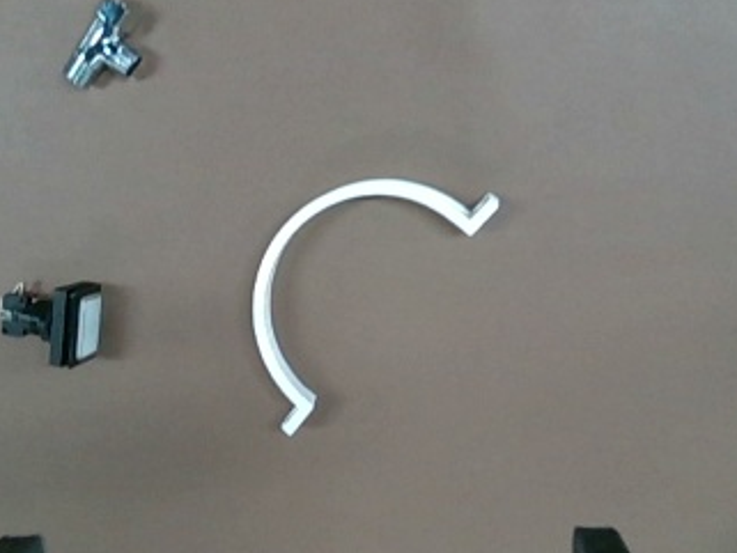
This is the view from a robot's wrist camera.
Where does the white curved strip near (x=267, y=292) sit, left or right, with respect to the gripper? Left, I think.
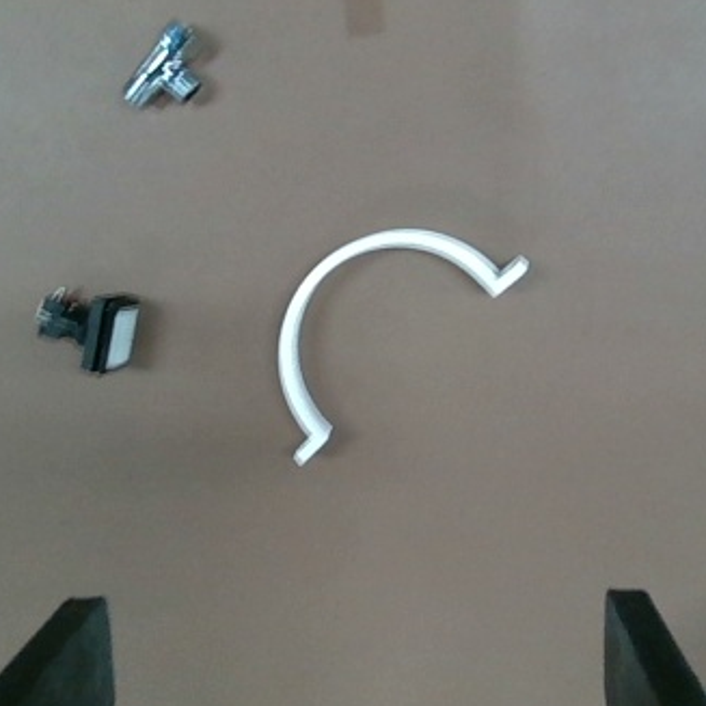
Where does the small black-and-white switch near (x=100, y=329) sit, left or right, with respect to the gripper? Left, I think.
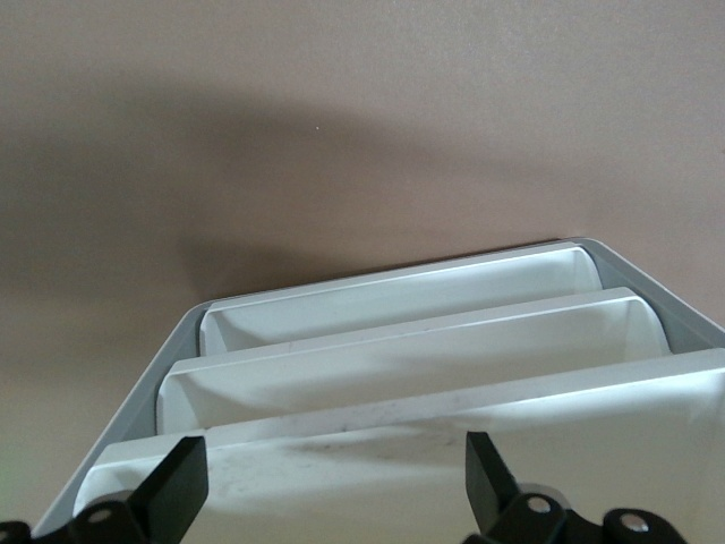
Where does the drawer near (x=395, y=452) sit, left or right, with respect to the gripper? Right, I think.
